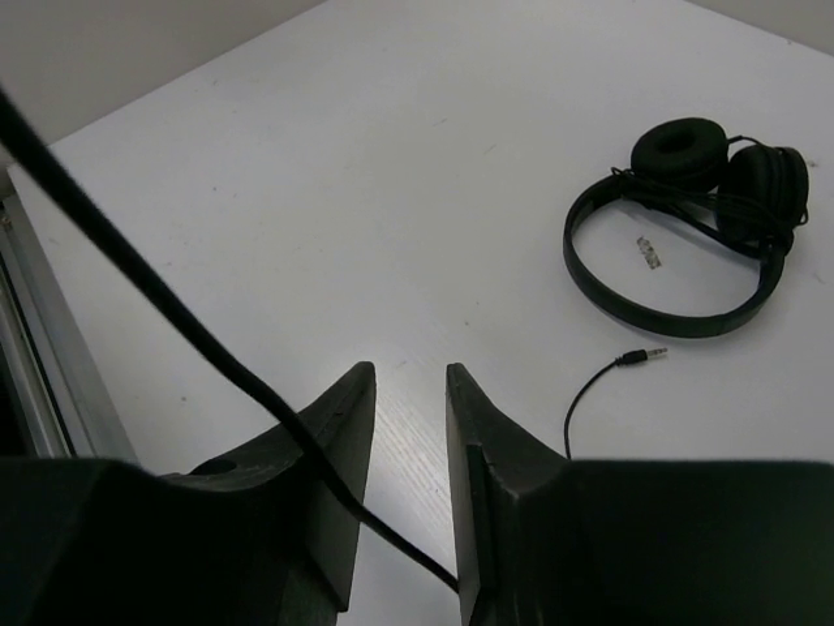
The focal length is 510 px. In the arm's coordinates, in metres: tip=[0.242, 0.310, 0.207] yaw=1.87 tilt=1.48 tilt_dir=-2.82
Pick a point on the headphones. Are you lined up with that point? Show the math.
Headphones: at (757, 202)
Where the gripper would land, going straight down: (464, 521)
Gap right in the picture ≈ 0.208 m
Gap up in the picture ≈ 0.185 m
Picture right, in the arm's axes = (cos(yaw), sin(yaw)) = (cos(1.87), sin(1.87)) = (-0.295, 0.956)
Picture up, in the arm's axes = (-sin(yaw), cos(yaw)) = (-0.956, -0.295)
Move = gap right × picture right + gap up × picture up = 0.208 × (-0.295, 0.956) + 0.185 × (-0.956, -0.295) = (-0.238, 0.144) m
New position = tip + move = (0.242, 0.310) + (-0.238, 0.144) = (0.004, 0.454) m
Length of the move = √((-0.238)² + 0.144²) = 0.278 m
Lined up (within 0.02 m)? 0.278 ≥ 0.02, so no
